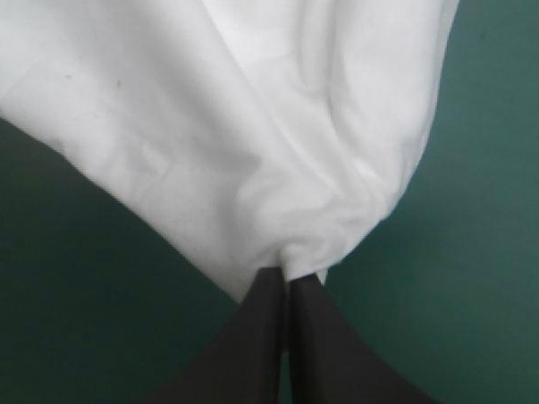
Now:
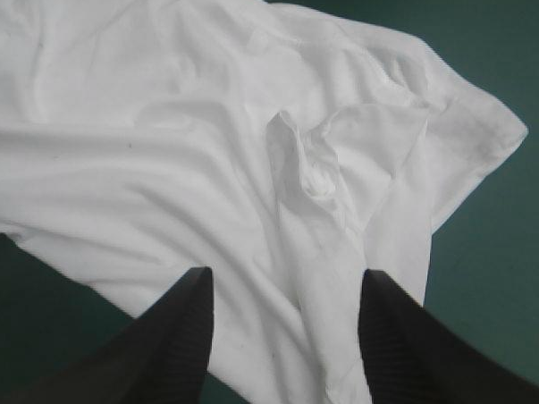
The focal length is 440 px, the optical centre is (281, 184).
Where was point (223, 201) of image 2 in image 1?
out of view
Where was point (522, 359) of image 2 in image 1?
[508, 197]
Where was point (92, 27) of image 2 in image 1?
out of view
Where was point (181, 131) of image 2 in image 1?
out of view
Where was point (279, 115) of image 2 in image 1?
out of view
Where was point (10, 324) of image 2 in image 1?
out of view
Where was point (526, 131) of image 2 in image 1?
out of view
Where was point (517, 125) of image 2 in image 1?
out of view
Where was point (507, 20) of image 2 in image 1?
out of view
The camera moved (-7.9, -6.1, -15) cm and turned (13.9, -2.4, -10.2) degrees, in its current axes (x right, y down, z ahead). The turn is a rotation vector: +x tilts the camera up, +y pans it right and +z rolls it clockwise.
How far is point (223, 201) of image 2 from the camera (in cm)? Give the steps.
In image 1: out of view, so can't triangulate
Depth ≈ 36.3 cm
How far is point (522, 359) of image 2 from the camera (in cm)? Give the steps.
In image 1: (508, 197)
Lens distortion: small
With the camera's turn undone = (508, 197) rotated by (-13.9, 2.4, 10.2) degrees = (528, 354)
Shift in x = 528 - 522 = 6 px, too small to triangulate
Depth ≈ 31.5 cm
